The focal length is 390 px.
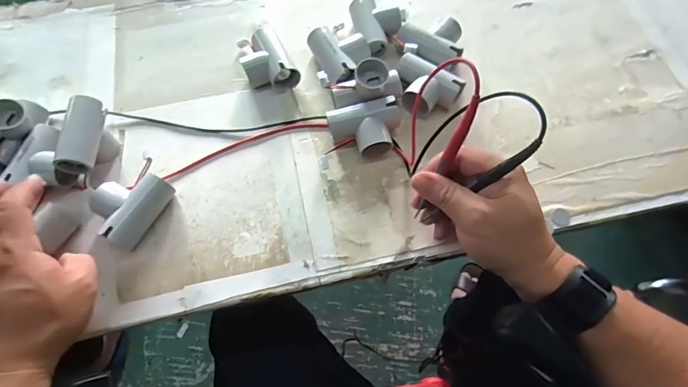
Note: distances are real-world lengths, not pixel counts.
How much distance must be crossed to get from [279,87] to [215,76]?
0.272 feet

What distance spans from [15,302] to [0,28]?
41.7cm

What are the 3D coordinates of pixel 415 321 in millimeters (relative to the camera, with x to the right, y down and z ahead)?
(194, 349, 1061)

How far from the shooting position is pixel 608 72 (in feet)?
1.505

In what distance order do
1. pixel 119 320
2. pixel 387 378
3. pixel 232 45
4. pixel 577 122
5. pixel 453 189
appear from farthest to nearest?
pixel 387 378 > pixel 232 45 > pixel 577 122 > pixel 119 320 > pixel 453 189

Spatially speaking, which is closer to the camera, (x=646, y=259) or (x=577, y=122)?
(x=577, y=122)

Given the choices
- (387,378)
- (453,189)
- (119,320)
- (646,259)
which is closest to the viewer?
(453,189)

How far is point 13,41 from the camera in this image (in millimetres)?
495

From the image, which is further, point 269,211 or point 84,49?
point 84,49

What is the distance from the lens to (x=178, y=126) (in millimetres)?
443

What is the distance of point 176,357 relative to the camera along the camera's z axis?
1.036 metres

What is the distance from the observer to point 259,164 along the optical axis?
41.8 cm

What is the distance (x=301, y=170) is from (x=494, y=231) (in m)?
0.201

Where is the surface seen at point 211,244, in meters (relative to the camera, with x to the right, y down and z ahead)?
(-0.130, 0.050, 0.385)

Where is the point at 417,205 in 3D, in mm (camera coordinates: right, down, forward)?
(68, 11, 361)

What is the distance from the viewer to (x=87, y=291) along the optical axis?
1.063ft

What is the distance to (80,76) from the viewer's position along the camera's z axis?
47.4cm

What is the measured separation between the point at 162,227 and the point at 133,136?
120 millimetres

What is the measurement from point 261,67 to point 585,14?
0.409 m

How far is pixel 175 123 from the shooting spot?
0.445m

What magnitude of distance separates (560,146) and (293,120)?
0.293 m

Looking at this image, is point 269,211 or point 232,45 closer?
point 269,211

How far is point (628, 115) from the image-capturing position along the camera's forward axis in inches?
17.14
